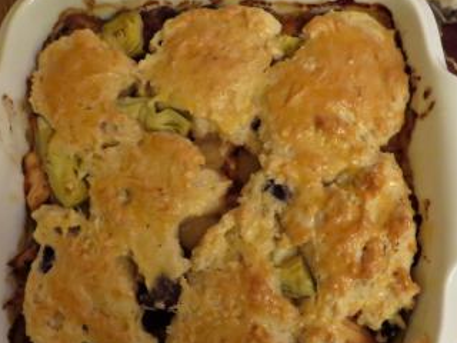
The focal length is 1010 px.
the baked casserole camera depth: 52.5 cm
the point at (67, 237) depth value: 52.9 cm
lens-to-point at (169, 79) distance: 53.8 cm
